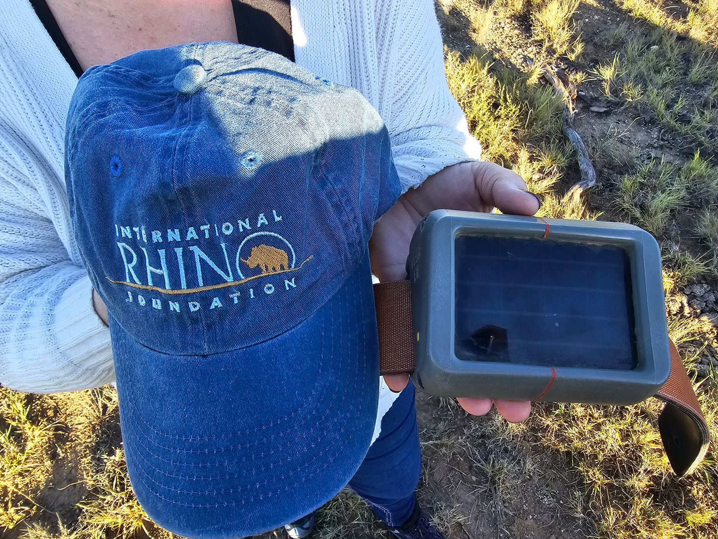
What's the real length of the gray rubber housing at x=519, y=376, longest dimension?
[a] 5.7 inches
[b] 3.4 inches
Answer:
[a] 5.7 inches
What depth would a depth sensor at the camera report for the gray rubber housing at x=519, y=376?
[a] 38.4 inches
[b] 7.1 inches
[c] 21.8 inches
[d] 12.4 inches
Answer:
[d] 12.4 inches
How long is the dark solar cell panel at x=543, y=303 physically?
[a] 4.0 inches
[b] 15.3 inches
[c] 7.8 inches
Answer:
[a] 4.0 inches
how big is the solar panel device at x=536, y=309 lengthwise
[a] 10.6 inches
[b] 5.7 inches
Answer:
[b] 5.7 inches
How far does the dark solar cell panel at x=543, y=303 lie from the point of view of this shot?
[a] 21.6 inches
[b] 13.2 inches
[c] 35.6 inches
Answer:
[b] 13.2 inches
